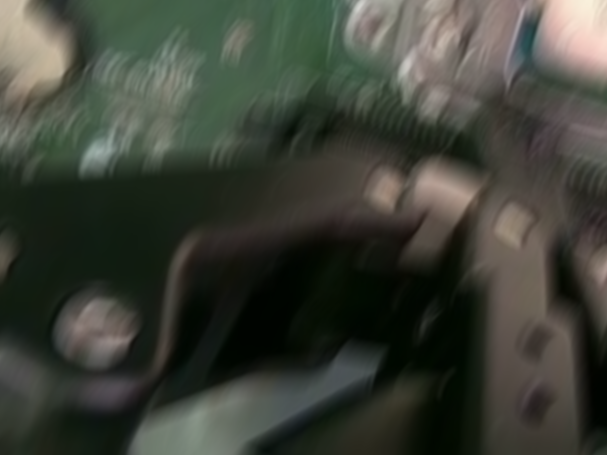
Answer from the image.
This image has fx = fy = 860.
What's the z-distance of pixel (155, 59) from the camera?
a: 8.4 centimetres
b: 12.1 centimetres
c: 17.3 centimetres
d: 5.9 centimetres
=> c
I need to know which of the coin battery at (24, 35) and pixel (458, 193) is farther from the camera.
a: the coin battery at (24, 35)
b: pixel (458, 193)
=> a
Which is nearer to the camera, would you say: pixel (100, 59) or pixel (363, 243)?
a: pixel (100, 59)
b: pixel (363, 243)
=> b
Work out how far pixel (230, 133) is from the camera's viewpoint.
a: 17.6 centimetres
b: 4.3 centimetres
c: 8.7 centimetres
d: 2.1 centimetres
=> a
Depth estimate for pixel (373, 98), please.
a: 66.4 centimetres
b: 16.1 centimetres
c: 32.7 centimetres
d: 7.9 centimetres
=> b
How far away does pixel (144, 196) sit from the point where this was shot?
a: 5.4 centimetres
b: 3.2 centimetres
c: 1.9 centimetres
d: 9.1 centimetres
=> d
